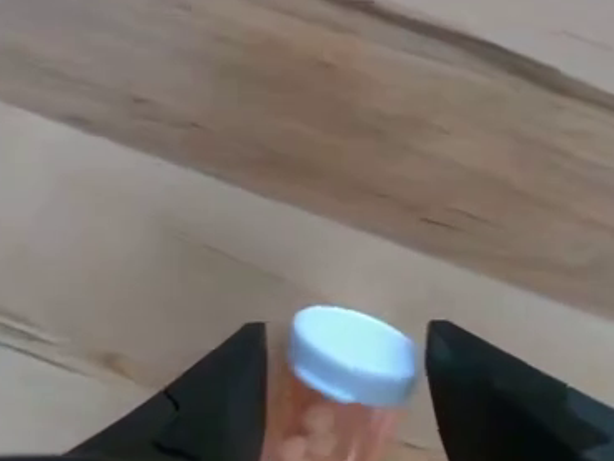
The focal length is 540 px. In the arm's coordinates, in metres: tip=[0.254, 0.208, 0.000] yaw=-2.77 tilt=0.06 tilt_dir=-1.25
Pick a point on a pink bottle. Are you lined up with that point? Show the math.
Pink bottle: pixel (320, 433)
Going straight down, the gripper lands at: (357, 340)
Error right in the image ≈ -0.008 m
Error up in the image ≈ -0.020 m
Image right, in the arm's axes = (cos(yaw), sin(yaw)) = (cos(-2.77), sin(-2.77)) = (-0.932, -0.363)
Image up, in the arm's axes = (-sin(yaw), cos(yaw)) = (0.363, -0.932)
Move = error right * image right + error up * image up = -0.008 * (-0.932, -0.363) + (-0.020) * (0.363, -0.932) = (0.000, 0.022) m
Goal = tip + move = (0.254, 0.208) + (0.000, 0.022) = (0.254, 0.230) m
Length of the move = sqrt(0.000^2 + 0.022^2) = 0.022 m
Lined up (within 0.02 m)? 0.022 >= 0.02, so no
